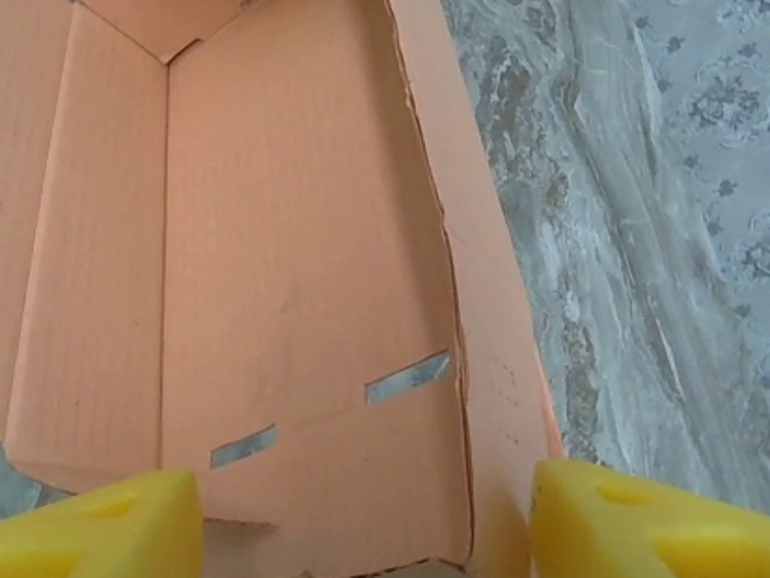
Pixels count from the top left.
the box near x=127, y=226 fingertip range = 0.128 m
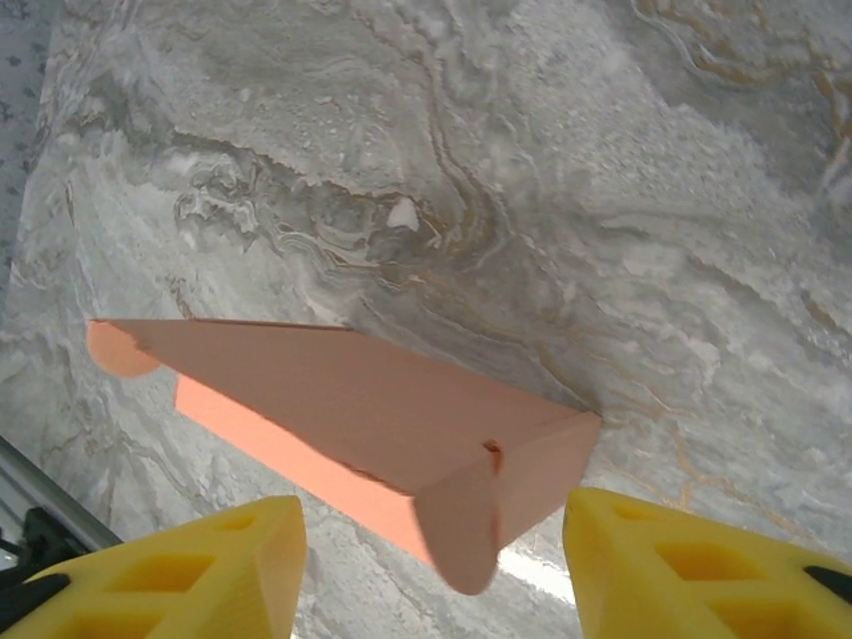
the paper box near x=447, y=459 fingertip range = 0.037 m
